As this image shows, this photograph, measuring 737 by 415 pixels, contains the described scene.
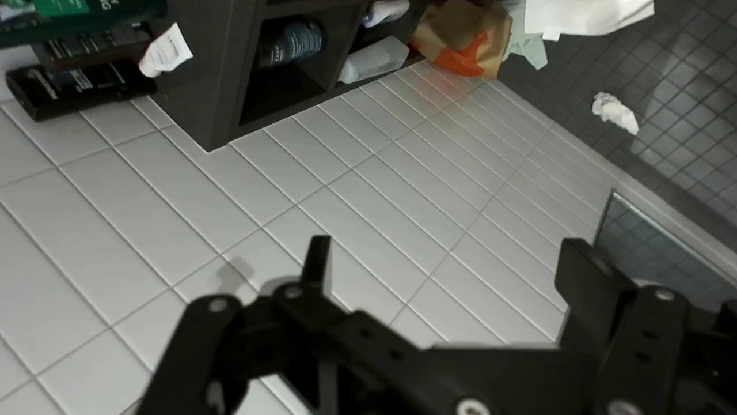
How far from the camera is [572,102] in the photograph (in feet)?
4.06

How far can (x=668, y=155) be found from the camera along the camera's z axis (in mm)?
1168

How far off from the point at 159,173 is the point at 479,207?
588mm

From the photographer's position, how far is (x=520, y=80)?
1.29m

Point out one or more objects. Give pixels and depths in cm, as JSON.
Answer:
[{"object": "dark tiled floor", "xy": [684, 75], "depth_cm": 106.1}, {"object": "dark green bottle", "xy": [80, 21], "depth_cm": 48.6}, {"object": "black bottle", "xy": [80, 86], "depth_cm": 58.7}, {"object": "framed pane", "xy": [656, 253], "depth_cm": 123.8}, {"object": "dark cubby shelf", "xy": [198, 86], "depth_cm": 60.4}, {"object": "dark Dove bottle", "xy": [294, 43], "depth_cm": 73.0}]

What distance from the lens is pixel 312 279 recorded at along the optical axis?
0.409ft

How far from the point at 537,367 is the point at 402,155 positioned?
0.79m

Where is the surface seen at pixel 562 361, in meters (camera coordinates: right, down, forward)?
(0.042, 0.033, 0.092)

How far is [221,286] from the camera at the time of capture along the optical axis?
536 mm

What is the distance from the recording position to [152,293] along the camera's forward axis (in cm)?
49.9

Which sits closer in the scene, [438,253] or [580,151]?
[438,253]

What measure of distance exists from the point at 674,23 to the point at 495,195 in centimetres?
64.0

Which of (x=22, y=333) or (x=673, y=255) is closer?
(x=22, y=333)

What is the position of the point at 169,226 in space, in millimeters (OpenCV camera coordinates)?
(-266, 25, 563)

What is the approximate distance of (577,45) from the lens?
1.16 metres

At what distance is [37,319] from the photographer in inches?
17.28

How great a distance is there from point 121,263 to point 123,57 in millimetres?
291

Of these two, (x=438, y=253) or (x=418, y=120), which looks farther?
(x=418, y=120)
